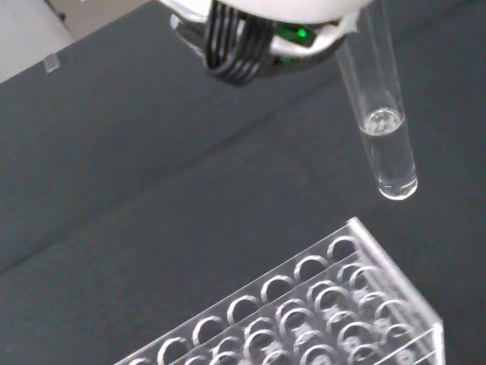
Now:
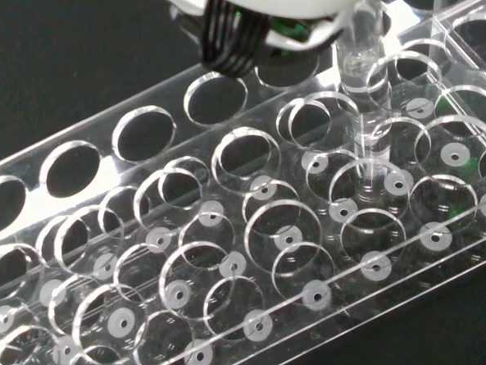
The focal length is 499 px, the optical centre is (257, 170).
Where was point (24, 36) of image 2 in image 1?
[103, 266]
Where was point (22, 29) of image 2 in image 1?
[101, 262]
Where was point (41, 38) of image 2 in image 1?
[115, 267]
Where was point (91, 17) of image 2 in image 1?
[146, 251]
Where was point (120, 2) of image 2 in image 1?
[165, 240]
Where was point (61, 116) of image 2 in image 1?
[131, 324]
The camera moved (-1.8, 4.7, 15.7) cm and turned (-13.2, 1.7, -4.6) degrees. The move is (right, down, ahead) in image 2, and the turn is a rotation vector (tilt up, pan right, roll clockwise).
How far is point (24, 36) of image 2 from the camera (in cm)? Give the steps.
In image 1: (103, 266)
Lens distortion: small
Without the rotation = (103, 266) rotated by (13.2, -1.7, 4.6) degrees = (86, 137)
Shift in y = 137 - 36 = 101 px
Pixels from centre = 137 - 170 = -33 px
Depth = (focal length · move down - pixels from centre · move ahead) / shift = (499 · 4.7 - (-33) · 15.7) / 101 = (2345.3 - (-518.1)) / 101 = 2863.4 / 101 = 28.4 cm
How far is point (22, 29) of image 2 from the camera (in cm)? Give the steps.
In image 1: (101, 262)
Lens distortion: small
Without the rotation = (101, 262) rotated by (13.2, -1.7, 4.6) degrees = (84, 133)
Shift in y = 133 - 29 = 104 px
Pixels from centre = 133 - 170 = -37 px
Depth = (focal length · move down - pixels from centre · move ahead) / shift = (499 · 4.7 - (-37) · 15.7) / 104 = (2345.3 - (-580.9)) / 104 = 2926.2 / 104 = 28.1 cm
